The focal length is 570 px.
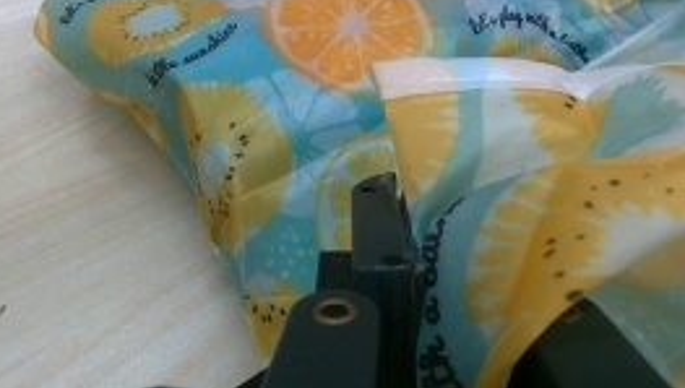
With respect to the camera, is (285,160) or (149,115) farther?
(149,115)

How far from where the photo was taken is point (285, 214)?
150mm

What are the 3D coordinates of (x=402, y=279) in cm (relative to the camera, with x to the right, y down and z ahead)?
(0.9, 1.2, 8.1)

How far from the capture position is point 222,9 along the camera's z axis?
0.18m

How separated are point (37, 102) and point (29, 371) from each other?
0.09 meters

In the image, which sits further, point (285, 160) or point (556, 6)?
point (556, 6)

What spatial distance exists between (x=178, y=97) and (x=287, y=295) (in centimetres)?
6.3

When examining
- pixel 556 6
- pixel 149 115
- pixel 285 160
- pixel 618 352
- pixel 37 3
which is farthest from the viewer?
pixel 37 3

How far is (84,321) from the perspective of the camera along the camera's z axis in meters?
0.18

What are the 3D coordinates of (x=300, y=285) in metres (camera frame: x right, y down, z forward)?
(-0.010, 0.023, 0.146)

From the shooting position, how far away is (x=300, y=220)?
0.15m

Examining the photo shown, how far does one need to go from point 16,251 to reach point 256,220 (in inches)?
3.48

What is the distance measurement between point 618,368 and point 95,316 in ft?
0.53

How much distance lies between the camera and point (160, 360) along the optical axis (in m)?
0.18

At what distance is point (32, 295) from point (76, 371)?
0.091 ft

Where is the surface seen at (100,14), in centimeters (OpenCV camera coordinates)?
(-7.9, -5.9, 18.5)

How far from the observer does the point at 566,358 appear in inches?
2.46

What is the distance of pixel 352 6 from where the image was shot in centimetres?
17.7

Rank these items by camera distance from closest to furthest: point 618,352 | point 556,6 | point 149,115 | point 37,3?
point 618,352 < point 149,115 < point 556,6 < point 37,3

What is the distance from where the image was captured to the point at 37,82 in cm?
20.8

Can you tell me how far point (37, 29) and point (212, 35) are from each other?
71 mm

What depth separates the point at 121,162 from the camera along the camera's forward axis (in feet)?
0.66

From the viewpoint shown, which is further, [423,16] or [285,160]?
[423,16]
